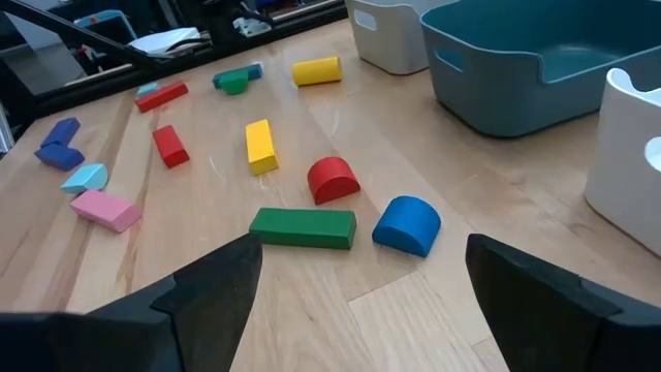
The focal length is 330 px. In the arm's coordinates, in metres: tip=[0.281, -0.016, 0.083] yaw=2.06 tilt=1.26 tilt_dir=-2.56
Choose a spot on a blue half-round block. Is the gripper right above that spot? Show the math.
Blue half-round block: at (407, 227)
Spot straight below the gripper: (401, 361)
Gap right in the picture ≈ 0.017 m
Gap up in the picture ≈ 0.069 m
Picture right, in the arm's axes = (cos(yaw), sin(yaw)) = (cos(2.06), sin(2.06)) = (-0.470, 0.883)
Picture up, in the arm's axes = (-sin(yaw), cos(yaw)) = (-0.883, -0.470)
Move = gap right × picture right + gap up × picture up = 0.017 × (-0.470, 0.883) + 0.069 × (-0.883, -0.470) = (-0.069, -0.017) m
Target = tip + move = (0.281, -0.016) + (-0.069, -0.017) = (0.212, -0.033) m
Distance to move = √((-0.069)² + (-0.017)²) = 0.071 m
Lined up (within 0.02 m)? 0.071 ≥ 0.02, so no
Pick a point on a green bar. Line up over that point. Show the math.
Green bar: at (306, 227)
Spot straight below the gripper: (401, 361)
Gap right in the picture ≈ -0.049 m
Gap up in the picture ≈ 0.086 m
Picture right, in the arm's axes = (cos(yaw), sin(yaw)) = (cos(2.06), sin(2.06)) = (-0.470, 0.883)
Picture up, in the arm's axes = (-sin(yaw), cos(yaw)) = (-0.883, -0.470)
Move = gap right × picture right + gap up × picture up = -0.049 × (-0.470, 0.883) + 0.086 × (-0.883, -0.470) = (-0.053, -0.084) m
Target = tip + move = (0.281, -0.016) + (-0.053, -0.084) = (0.228, -0.100) m
Distance to move = √((-0.053)² + (-0.084)²) = 0.099 m
Lined up already (within 0.02 m)? 0.099 ≥ 0.02, so no
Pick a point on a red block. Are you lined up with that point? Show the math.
Red block: at (332, 179)
Spot straight below the gripper: (401, 361)
Gap right in the picture ≈ -0.029 m
Gap up in the picture ≈ 0.126 m
Picture right, in the arm's axes = (cos(yaw), sin(yaw)) = (cos(2.06), sin(2.06)) = (-0.470, 0.883)
Picture up, in the arm's axes = (-sin(yaw), cos(yaw)) = (-0.883, -0.470)
Move = gap right × picture right + gap up × picture up = -0.029 × (-0.470, 0.883) + 0.126 × (-0.883, -0.470) = (-0.098, -0.085) m
Target = tip + move = (0.281, -0.016) + (-0.098, -0.085) = (0.183, -0.101) m
Distance to move = √((-0.098)² + (-0.085)²) = 0.130 m
Lined up (within 0.02 m)? 0.130 ≥ 0.02, so no
